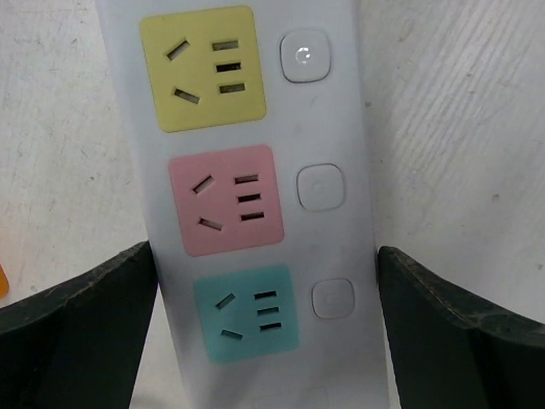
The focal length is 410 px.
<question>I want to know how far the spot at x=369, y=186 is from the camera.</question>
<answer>5.3 inches.</answer>
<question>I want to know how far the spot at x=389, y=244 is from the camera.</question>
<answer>6.9 inches.</answer>
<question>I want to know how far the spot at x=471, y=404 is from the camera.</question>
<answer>2.9 inches.</answer>
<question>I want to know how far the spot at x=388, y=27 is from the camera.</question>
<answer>6.0 inches.</answer>
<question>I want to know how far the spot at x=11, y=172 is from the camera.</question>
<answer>7.5 inches.</answer>
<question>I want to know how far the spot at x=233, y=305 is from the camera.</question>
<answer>5.5 inches.</answer>
